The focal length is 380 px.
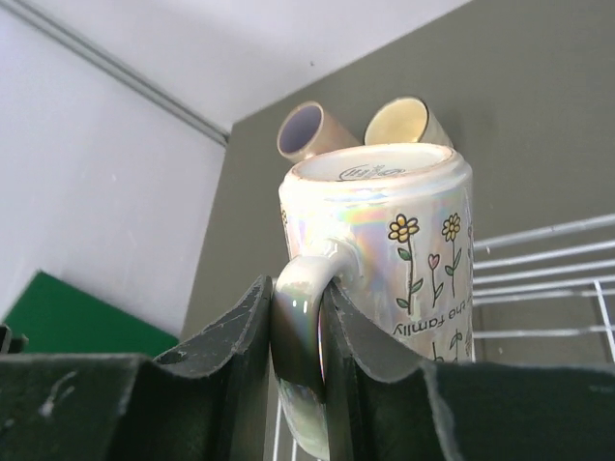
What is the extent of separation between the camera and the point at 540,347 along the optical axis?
34.7 cm

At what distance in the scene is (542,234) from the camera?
38.0 cm

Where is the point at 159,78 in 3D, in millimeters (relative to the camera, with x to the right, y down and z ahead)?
(-323, -331, 821)

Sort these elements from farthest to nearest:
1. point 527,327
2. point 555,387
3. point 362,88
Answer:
1. point 362,88
2. point 527,327
3. point 555,387

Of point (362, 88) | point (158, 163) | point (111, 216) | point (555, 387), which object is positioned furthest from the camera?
point (158, 163)

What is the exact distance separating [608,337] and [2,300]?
2.627 ft

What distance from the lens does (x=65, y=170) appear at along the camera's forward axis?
0.69 meters

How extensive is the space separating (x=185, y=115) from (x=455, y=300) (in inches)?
33.86

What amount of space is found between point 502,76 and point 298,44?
0.37m

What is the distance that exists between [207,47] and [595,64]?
2.033 feet

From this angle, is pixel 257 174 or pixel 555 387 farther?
pixel 257 174

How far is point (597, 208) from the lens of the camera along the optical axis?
14.08 inches

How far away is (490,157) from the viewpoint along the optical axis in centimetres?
45.0

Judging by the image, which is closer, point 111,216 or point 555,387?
point 555,387

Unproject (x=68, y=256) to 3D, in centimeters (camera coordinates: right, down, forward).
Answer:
(-43.4, 4.7, 68.0)

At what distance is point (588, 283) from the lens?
1.115ft

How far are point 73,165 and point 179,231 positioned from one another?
24.3 cm

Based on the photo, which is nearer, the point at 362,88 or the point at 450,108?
the point at 450,108

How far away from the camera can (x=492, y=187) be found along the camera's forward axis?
0.43 meters

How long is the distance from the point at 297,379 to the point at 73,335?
0.66m

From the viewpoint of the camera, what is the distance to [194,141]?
0.91 m

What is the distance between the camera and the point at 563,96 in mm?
420

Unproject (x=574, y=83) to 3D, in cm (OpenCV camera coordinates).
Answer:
(29.6, -16.3, 41.6)
